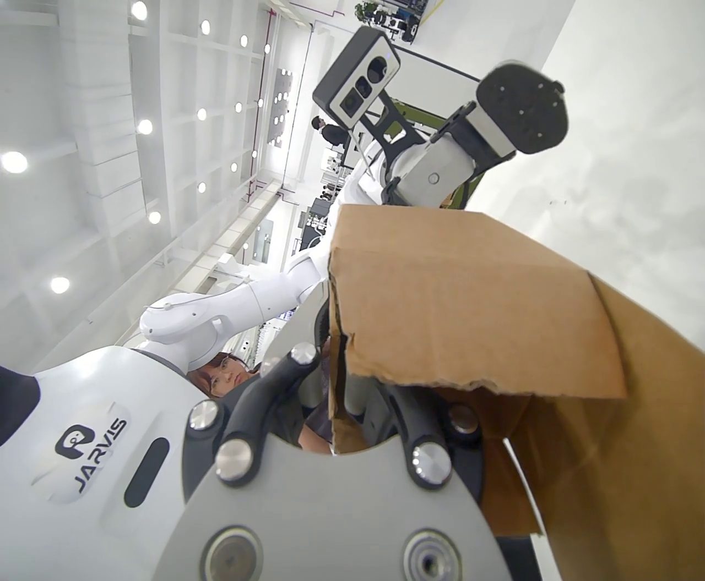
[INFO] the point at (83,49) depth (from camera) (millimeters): 2860
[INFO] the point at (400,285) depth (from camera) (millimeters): 69
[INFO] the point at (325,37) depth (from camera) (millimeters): 5634
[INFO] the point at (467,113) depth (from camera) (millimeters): 164
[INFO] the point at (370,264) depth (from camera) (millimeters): 73
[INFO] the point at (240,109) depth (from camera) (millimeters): 6050
